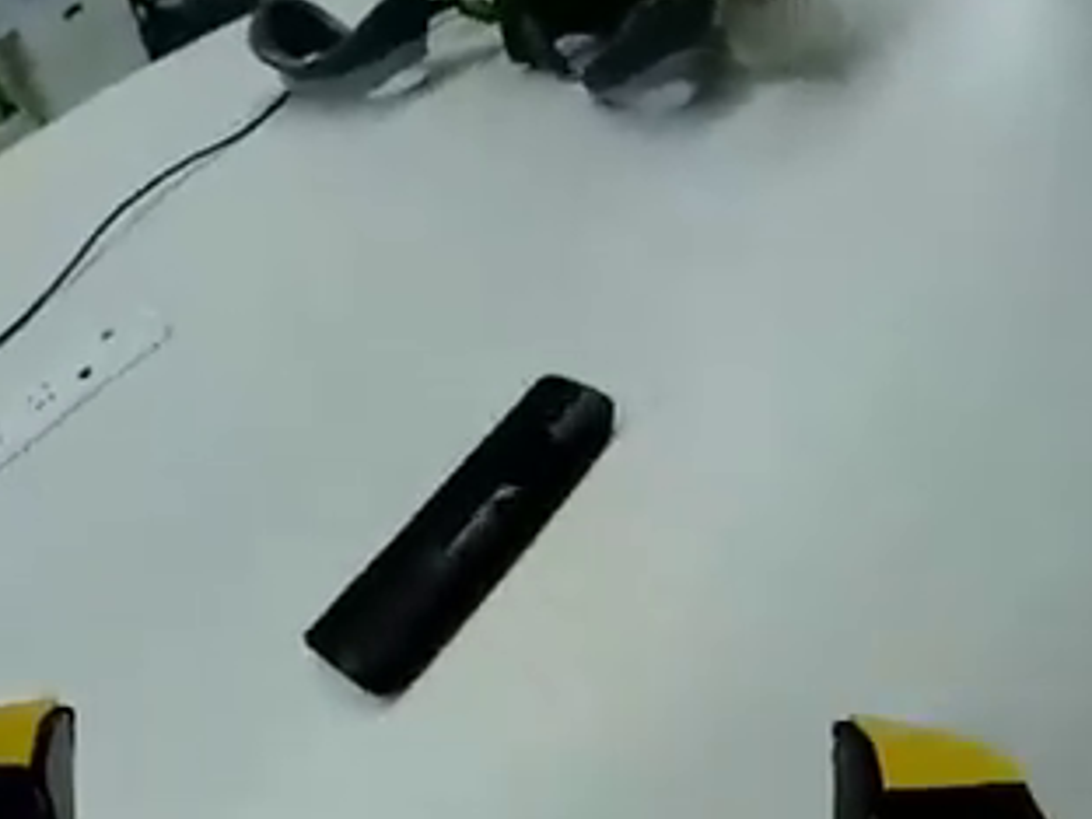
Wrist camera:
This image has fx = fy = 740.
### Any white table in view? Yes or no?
yes

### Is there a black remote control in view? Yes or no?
yes

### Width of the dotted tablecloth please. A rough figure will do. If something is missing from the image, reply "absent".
absent

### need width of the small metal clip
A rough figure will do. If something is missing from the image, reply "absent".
absent

